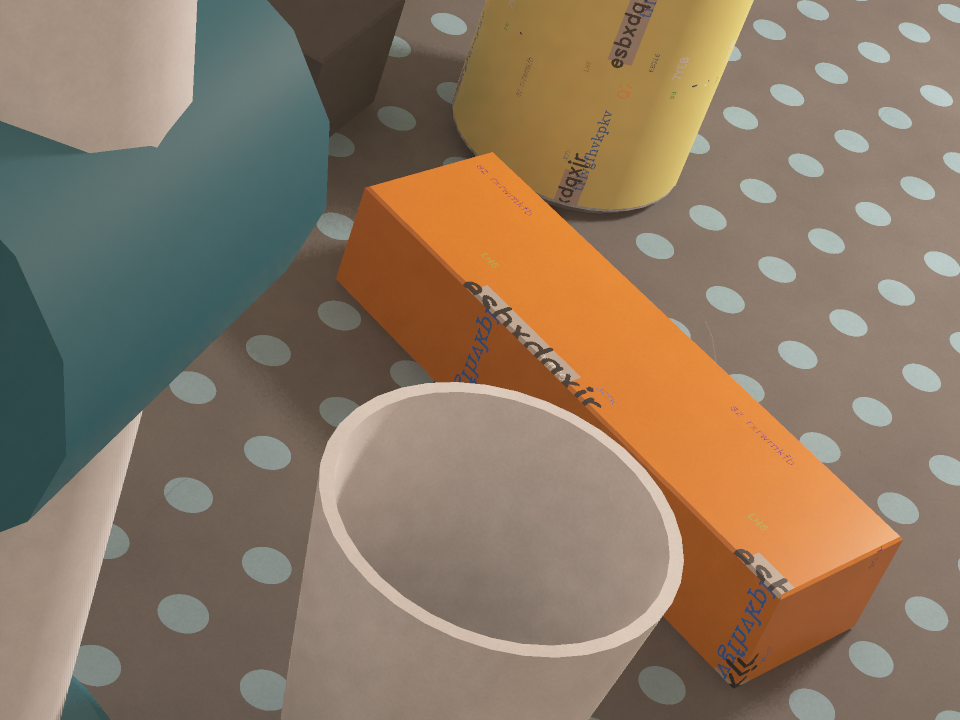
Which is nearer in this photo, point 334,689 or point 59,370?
point 59,370

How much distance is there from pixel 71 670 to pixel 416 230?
0.226m

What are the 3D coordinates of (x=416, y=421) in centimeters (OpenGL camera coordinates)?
(-1.3, -1.3, -50.9)

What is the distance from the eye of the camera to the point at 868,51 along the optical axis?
854 mm

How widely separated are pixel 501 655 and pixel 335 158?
0.286 meters

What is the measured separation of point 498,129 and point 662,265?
0.063 meters

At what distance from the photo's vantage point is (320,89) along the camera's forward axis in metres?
0.691

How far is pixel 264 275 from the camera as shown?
39.3 centimetres

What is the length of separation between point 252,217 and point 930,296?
412 millimetres

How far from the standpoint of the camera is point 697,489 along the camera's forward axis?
596mm

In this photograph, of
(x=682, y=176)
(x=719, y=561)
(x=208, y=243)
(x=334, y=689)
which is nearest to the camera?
(x=208, y=243)

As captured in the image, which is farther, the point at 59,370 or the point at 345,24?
the point at 345,24

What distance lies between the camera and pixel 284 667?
56.1 centimetres

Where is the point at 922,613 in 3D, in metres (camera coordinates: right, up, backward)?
(0.116, -0.067, -0.638)

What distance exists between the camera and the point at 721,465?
606 mm

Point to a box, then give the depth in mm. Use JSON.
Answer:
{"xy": [635, 380], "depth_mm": 622}

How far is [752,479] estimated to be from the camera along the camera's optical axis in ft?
1.986

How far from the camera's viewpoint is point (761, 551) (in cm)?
58.6
